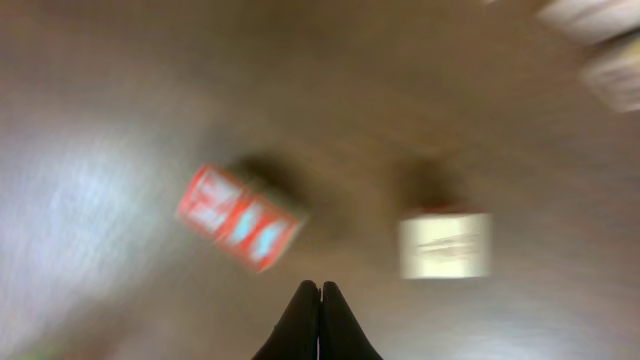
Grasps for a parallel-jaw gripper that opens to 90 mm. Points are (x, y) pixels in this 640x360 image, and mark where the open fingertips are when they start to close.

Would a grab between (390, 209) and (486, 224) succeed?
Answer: Yes

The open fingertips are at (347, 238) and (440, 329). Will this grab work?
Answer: No

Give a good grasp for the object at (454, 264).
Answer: [[392, 239], [484, 238]]

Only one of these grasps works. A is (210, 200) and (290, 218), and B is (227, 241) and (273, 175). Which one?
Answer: B

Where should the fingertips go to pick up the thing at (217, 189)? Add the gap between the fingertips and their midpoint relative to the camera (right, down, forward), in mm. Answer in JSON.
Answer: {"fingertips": [[195, 169], [307, 249]], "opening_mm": 83, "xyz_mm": [-40, 18, 192]}

